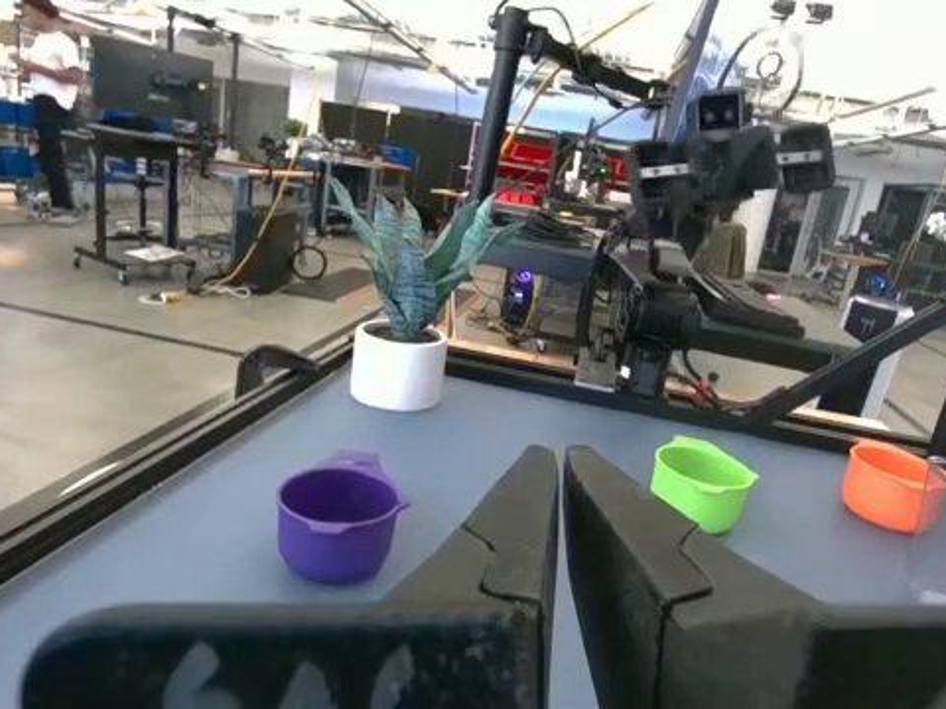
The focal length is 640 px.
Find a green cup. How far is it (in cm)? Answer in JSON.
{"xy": [690, 493], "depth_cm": 48.6}
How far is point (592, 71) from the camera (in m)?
1.24
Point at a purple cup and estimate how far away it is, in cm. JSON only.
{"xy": [341, 503], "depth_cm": 41.4}
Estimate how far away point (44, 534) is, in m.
0.36
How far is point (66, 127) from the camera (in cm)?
434.5
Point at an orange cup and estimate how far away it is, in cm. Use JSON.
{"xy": [893, 491], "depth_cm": 55.7}
